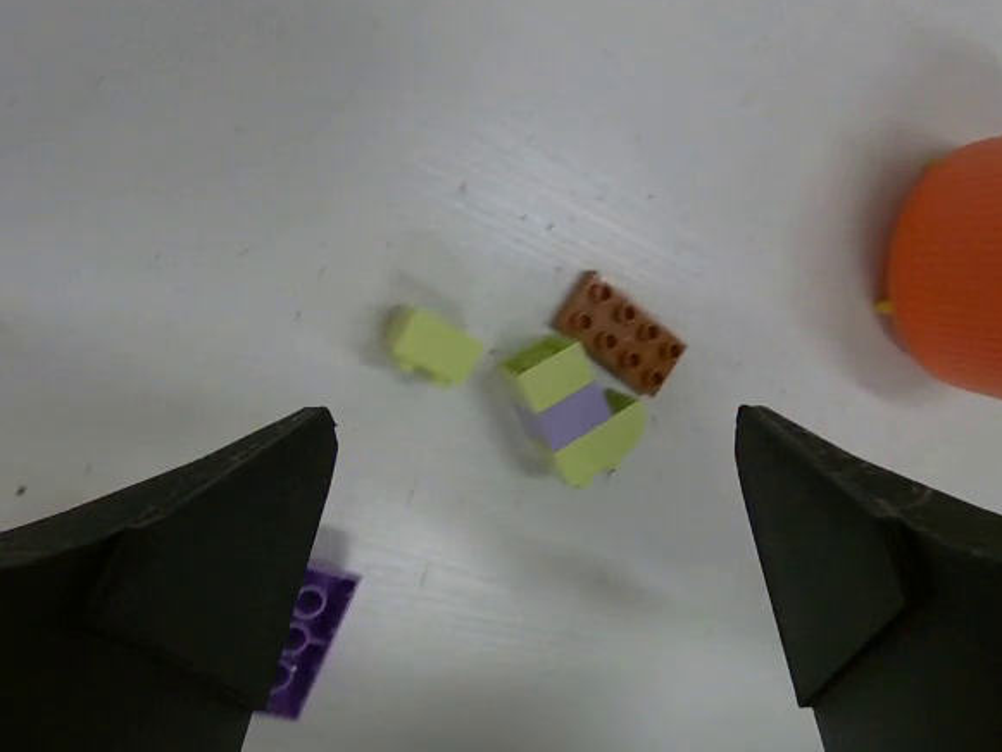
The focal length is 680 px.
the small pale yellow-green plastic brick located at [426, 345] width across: 0.022 metres
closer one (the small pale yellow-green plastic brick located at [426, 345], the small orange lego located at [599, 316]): The small pale yellow-green plastic brick
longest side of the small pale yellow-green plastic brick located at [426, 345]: 0.038 metres
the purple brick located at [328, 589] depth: 0.272 metres
